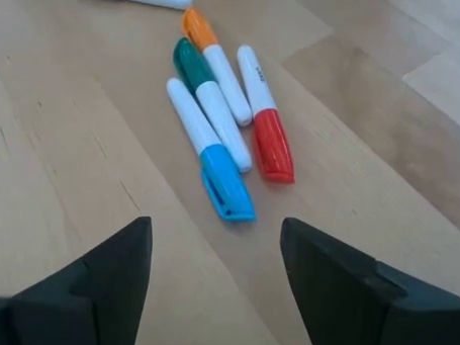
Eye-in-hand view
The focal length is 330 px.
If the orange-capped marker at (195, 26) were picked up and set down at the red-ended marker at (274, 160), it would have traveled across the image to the right.
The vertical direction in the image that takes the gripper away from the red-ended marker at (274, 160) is down.
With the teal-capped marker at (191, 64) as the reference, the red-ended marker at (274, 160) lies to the right in the picture.
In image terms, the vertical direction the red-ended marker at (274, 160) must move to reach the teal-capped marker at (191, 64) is up.
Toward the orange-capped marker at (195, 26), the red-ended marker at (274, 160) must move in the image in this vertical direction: up.
